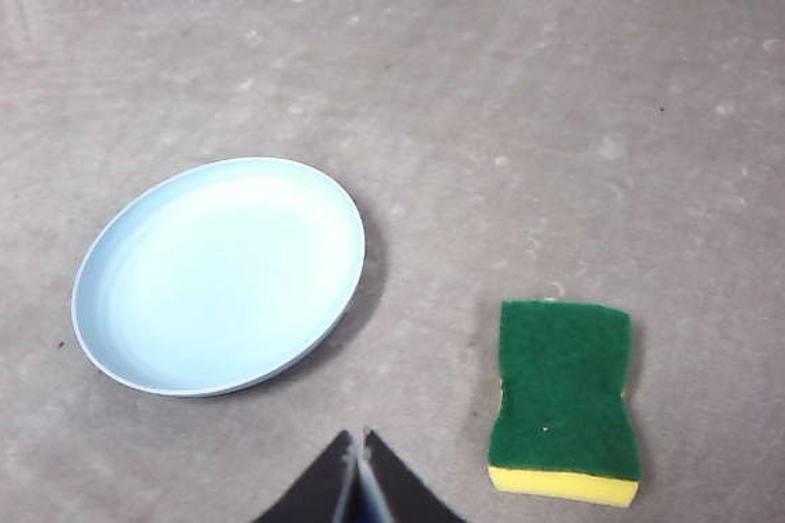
Operator: Quick one: is the plate at [221, 274] under 0.42 m wide?
Robot: yes
Operator: Can the hand, opened 0.15 m, get around the sponge at [563, 400]?
Robot: yes
Operator: Can you estimate how long the sponge at [563, 400] is in m? Number only.
Robot: 0.104
